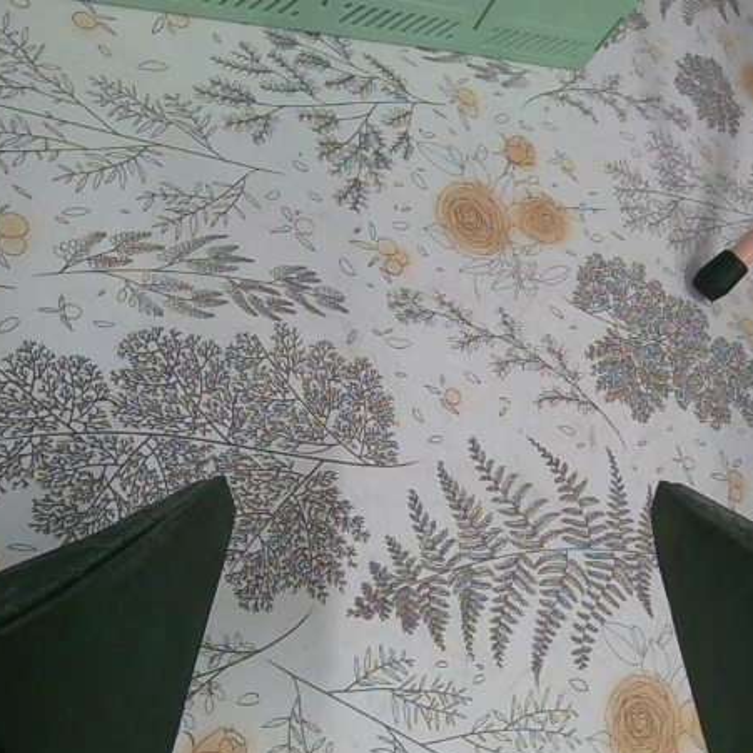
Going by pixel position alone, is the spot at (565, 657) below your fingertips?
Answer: yes
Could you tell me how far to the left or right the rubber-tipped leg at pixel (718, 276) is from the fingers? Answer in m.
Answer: 0.147 metres to the right
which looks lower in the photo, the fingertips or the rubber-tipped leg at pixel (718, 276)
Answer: the fingertips
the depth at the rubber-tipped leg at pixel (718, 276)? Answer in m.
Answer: 0.385 metres
